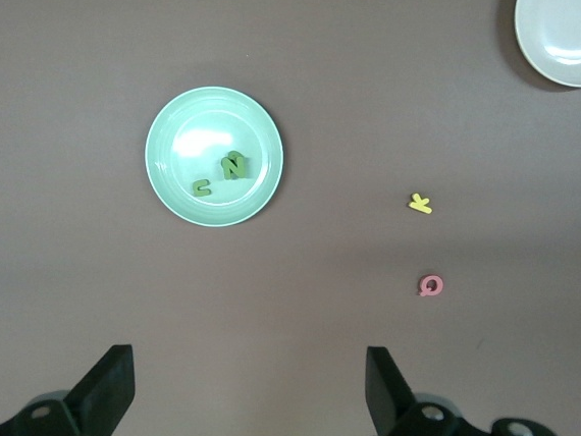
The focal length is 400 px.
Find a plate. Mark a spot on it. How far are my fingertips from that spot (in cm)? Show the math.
Where the fingertips would meet: at (249, 368), depth ≈ 16.4 cm
Plate: at (213, 151), depth ≈ 58.5 cm
Ahead = object depth - fingertip depth = 58.5 - 16.4 = 42.1 cm
Right of the fingertips ≈ -8.0 cm
Down from the fingertips ≈ -16.3 cm
Total distance = sqrt(ahead^2 + right^2 + down^2) = sqrt(42.1^2 + (-8.0)^2 + (-16.3)^2) = 45.8 cm
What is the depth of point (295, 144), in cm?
58.2
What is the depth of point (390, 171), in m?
0.583
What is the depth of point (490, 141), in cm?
57.1
